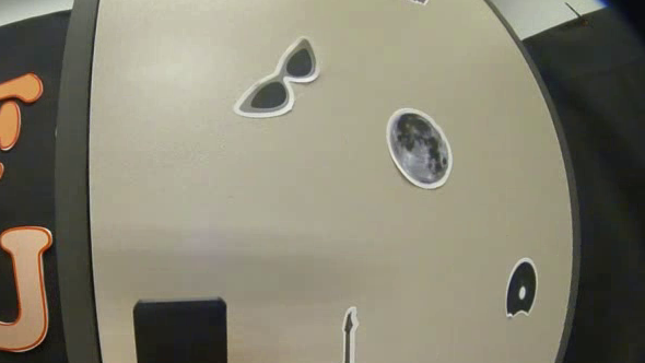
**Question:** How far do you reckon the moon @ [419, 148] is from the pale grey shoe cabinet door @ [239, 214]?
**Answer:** Close to 102 millimeters.

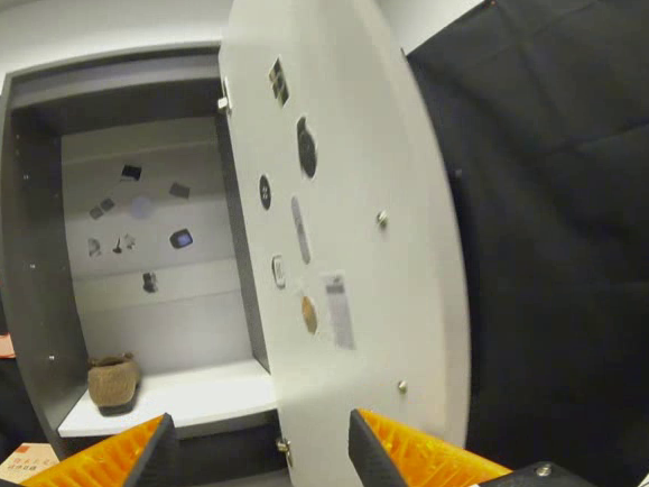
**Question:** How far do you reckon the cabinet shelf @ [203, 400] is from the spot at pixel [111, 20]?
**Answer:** Close to 1698 millimeters.

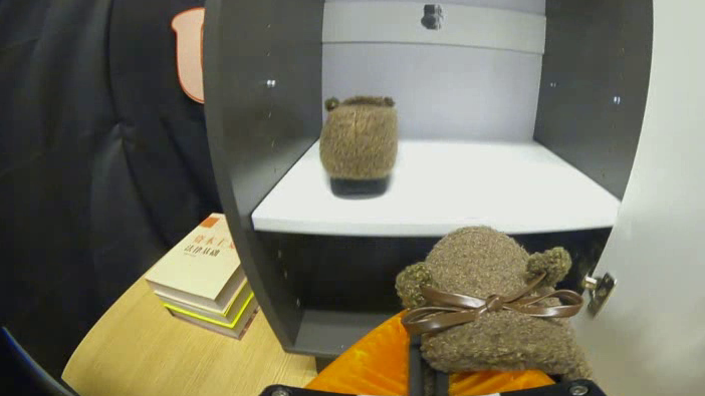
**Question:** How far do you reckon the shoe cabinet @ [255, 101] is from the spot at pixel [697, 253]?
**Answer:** Close to 366 millimeters.

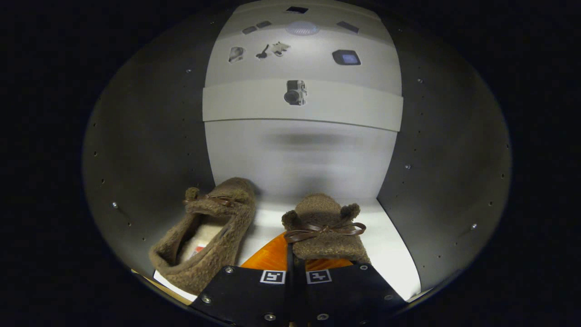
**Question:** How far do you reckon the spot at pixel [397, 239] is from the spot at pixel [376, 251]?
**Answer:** Close to 47 millimeters.

